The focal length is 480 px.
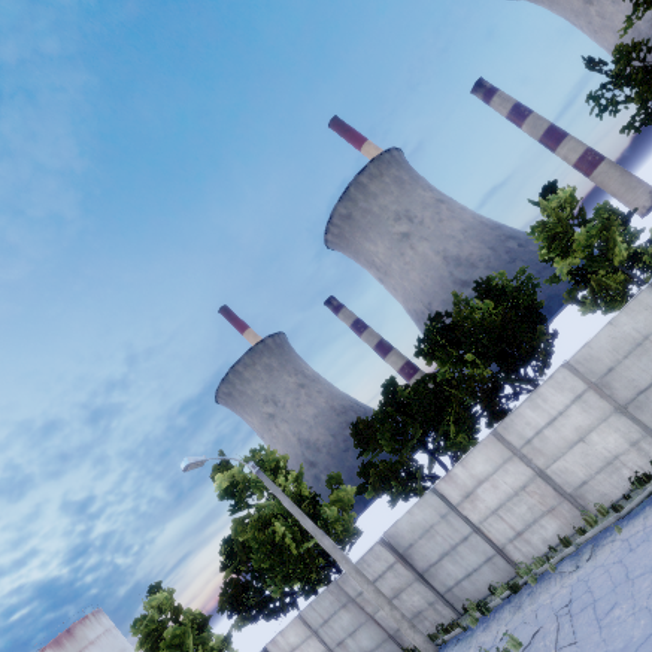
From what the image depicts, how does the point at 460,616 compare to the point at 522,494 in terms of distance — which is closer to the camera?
the point at 522,494

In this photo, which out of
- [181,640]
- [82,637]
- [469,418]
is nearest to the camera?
[469,418]

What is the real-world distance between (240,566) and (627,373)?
2263 cm

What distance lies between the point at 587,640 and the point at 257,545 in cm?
1285

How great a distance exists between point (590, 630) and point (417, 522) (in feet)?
21.9

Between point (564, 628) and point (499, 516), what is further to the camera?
point (499, 516)

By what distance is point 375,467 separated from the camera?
755 inches

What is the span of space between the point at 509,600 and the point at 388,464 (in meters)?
6.77

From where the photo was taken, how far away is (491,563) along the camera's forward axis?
15.1 m

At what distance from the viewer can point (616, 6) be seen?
76.9 meters

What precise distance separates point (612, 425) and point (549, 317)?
68652 mm

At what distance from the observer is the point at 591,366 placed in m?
13.1

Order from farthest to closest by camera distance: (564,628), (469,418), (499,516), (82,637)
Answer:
(82,637) → (469,418) → (499,516) → (564,628)

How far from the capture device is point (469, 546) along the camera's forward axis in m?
15.3

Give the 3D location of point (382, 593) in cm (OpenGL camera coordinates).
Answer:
(193, -925, -1574)

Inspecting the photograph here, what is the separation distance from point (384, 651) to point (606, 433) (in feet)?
38.3

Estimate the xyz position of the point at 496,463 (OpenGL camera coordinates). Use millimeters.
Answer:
(5280, -4357, -14640)

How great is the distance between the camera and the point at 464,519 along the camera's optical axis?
15247mm

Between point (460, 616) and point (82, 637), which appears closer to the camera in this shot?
point (460, 616)

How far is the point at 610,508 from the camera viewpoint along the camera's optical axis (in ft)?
41.9

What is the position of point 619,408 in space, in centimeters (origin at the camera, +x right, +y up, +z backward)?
(798, -231, -1297)

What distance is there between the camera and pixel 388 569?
16557 millimetres

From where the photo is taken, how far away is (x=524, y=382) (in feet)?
57.6
